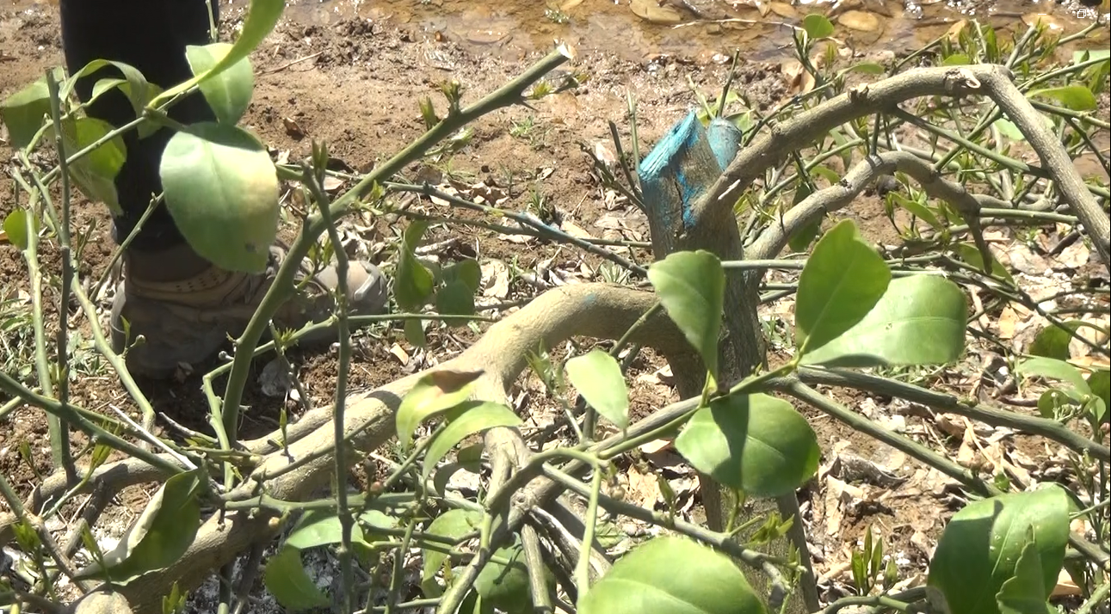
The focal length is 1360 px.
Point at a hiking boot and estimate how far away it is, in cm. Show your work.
Position in the image: (218, 306)
Edges: (111, 320), (385, 285)
Apparent span = sqrt((385 - 111)^2 + (320 - 285)^2) = 276 px
Real span: about 31.0 cm
Depth = focal length * real span / apparent span = 1360 * 31.0 / 276 = 152.8 cm
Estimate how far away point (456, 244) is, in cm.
181.9
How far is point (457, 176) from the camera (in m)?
1.95
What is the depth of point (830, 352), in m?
0.60
